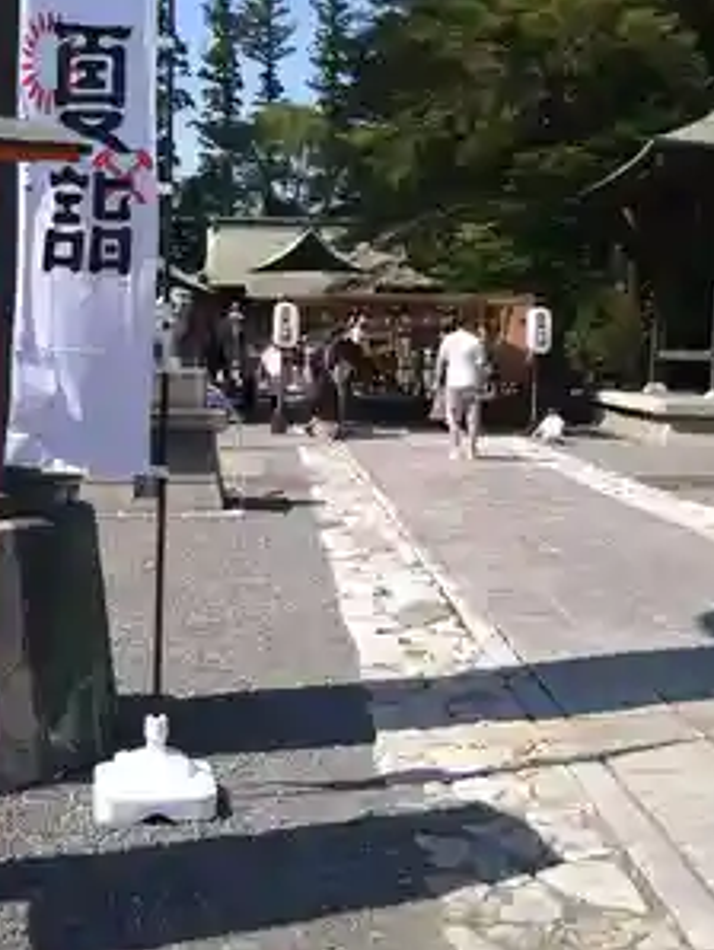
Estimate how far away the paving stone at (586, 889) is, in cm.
452.7
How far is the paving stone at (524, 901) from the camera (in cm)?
437.1
